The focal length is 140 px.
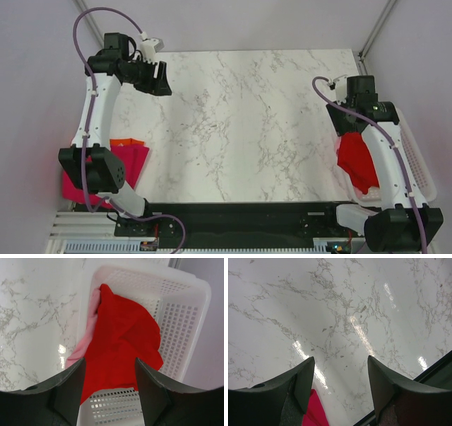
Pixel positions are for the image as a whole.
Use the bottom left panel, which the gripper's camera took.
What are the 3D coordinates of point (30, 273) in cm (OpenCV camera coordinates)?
(-14.7, -12.6, 24.7)

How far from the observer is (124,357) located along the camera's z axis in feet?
0.920

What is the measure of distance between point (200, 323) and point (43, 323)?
335 mm

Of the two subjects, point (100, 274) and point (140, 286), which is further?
point (140, 286)

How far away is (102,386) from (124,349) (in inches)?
3.33

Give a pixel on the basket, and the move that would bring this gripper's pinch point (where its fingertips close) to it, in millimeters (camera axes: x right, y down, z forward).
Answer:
(182, 328), offset (172, -54, 177)

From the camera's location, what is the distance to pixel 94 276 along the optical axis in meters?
0.201

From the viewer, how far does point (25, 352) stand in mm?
290

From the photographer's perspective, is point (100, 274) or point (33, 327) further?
point (33, 327)

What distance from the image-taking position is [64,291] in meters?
0.277

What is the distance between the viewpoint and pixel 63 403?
0.263 feet

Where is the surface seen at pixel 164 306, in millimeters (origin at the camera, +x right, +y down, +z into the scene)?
(138, -93, 356)

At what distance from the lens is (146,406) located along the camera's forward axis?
0.099 m

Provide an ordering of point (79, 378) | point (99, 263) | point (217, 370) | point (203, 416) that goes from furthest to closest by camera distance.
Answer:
point (217, 370), point (99, 263), point (79, 378), point (203, 416)

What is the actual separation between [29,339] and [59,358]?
0.075m

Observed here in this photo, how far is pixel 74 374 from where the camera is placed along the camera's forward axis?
10.1 cm

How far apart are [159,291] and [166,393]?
0.982 ft

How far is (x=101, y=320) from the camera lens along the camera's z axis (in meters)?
0.226
